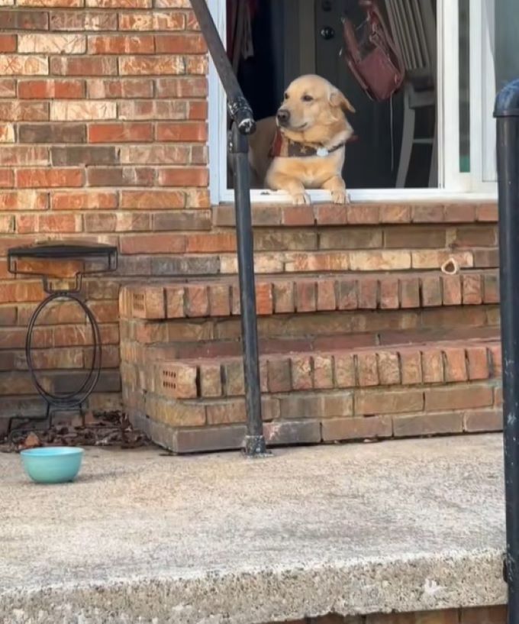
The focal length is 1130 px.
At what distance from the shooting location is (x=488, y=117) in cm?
492

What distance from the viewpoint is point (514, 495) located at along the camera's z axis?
2.45 m

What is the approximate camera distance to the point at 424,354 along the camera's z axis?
402 cm

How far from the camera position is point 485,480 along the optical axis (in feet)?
10.7

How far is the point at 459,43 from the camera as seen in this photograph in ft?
16.2

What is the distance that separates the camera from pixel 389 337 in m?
4.39

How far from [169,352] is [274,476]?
0.90m

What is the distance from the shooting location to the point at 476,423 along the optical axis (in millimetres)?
4066

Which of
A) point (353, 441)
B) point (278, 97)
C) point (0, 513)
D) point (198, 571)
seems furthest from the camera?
point (278, 97)

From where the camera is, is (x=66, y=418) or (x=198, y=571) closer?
(x=198, y=571)

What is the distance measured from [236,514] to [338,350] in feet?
4.60

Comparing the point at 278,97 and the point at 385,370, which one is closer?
the point at 385,370

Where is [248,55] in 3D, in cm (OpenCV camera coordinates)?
(-6, -132, 583)

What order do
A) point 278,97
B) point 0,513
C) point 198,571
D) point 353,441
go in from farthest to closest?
point 278,97 > point 353,441 > point 0,513 > point 198,571

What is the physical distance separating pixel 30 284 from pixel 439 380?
1612 millimetres

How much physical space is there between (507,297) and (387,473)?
109 centimetres

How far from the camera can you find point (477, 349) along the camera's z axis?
13.3ft

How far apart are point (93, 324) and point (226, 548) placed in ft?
6.50

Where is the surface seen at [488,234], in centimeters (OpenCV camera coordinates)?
(95, -32, 471)

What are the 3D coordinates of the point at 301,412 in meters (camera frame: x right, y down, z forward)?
(0.15, 0.35, 3.91)

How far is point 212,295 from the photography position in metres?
4.10

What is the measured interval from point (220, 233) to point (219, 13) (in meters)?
0.95

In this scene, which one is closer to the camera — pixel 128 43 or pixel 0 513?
pixel 0 513
